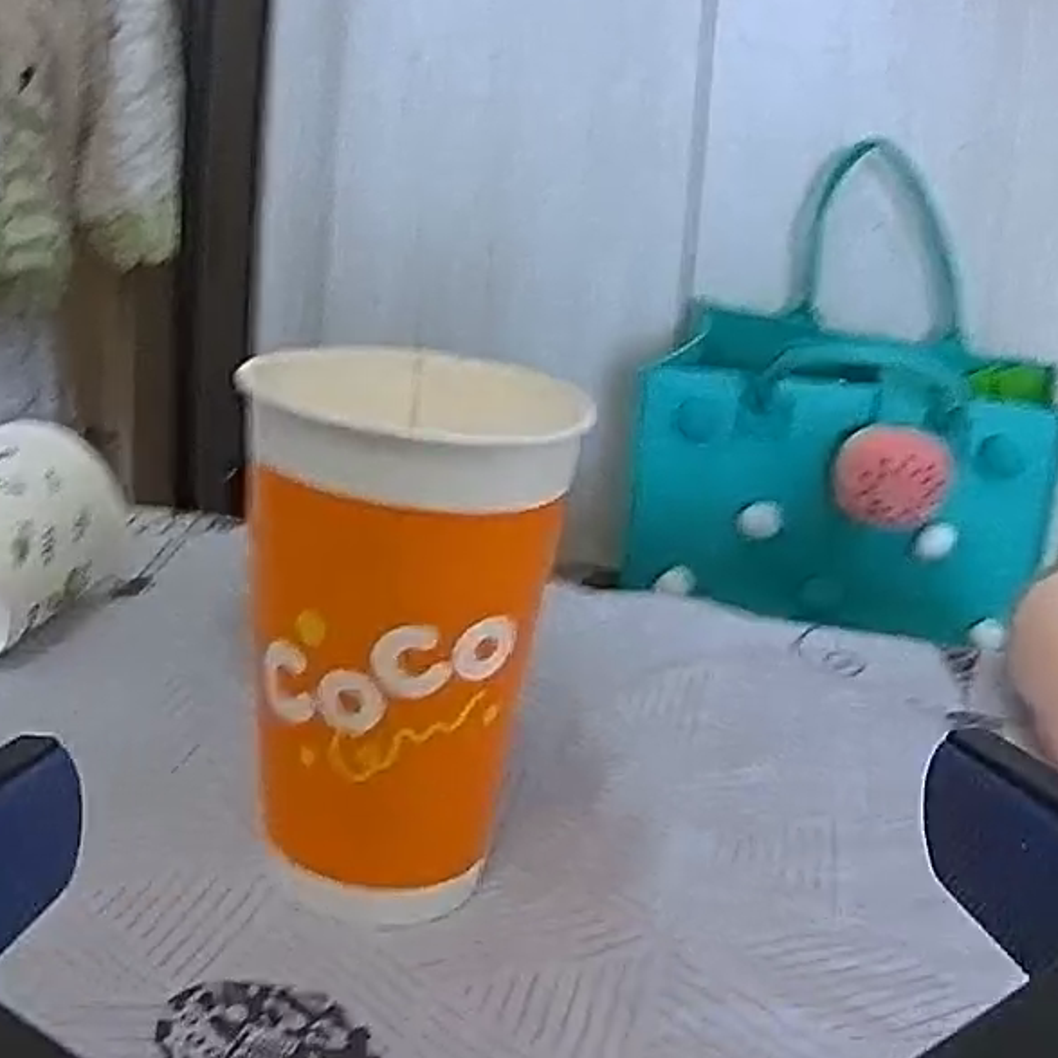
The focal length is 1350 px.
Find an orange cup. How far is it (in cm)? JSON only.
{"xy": [406, 476], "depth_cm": 28.6}
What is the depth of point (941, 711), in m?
0.48
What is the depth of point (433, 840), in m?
0.32
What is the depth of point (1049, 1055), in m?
0.06
